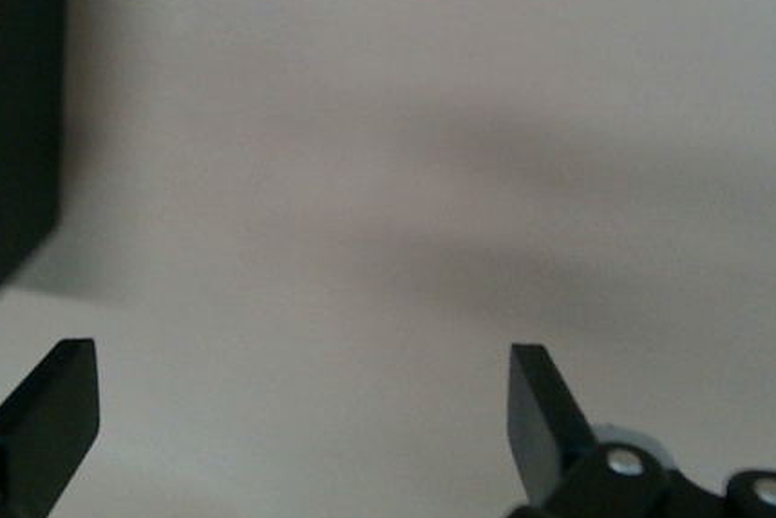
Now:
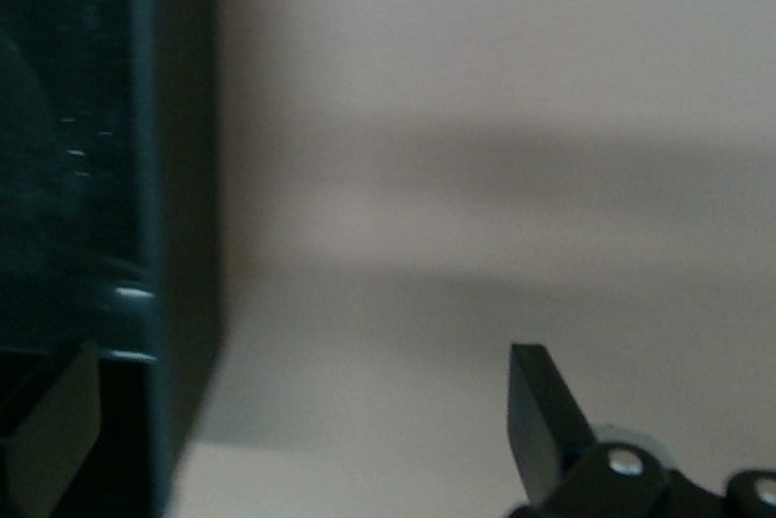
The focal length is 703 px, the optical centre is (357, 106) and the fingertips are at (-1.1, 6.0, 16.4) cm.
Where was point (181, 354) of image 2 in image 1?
[0, 215]
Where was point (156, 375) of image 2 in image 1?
out of view
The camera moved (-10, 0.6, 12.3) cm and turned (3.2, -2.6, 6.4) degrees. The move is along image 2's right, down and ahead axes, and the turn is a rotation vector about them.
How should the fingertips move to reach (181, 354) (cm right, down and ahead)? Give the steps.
Same point in image 1: (0, 215)
Lens distortion: small
Corrected for the turn = (0, 215) rotated by (-3.2, 2.6, -6.4) degrees = (52, 290)
Disparity in x = 52 - 181 = -129 px
Pixels from centre = 52 - 357 = -305 px
Depth = (focal length × move right - pixels from centre × move ahead) / disparity = (703 × (-10) - (-305) × 12.3) / (-129) = (-7030 - (-3751.5)) / (-129) = -3278.5 / (-129) = 25.4 cm
Right of the camera = (x - centre x) × depth / focal length = (181 - 357) × 25.4 / 703 = -6.4 cm
Down from the camera = (y - centre y) × depth / focal length = (354 - 106) × 25.4 / 703 = 9.0 cm
From the fingertips = (right, down, depth) - fingertips = (-6.4, 9.0, 25.4) - (-1.1, 6.0, 16.4) = (-5.3, 3.0, 9.0) cm
If I closed now, would that point be between the fingertips? no
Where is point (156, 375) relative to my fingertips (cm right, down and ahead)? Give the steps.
Same point in image 1: out of view, so can't triangulate
Depth ≈ 22.3 cm
Right of the camera = (x - centre x) × depth / focal length = (156 - 357) × 22.3 / 703 = -6.4 cm
Down from the camera = (y - centre y) × depth / focal length = (375 - 106) × 22.3 / 703 = 8.5 cm
From the fingertips = (right, down, depth) - fingertips = (-6.4, 8.5, 22.3) - (-1.1, 6.0, 16.4) = (-5.3, 2.5, 5.9) cm
If I closed now, would that point be between the fingertips? no
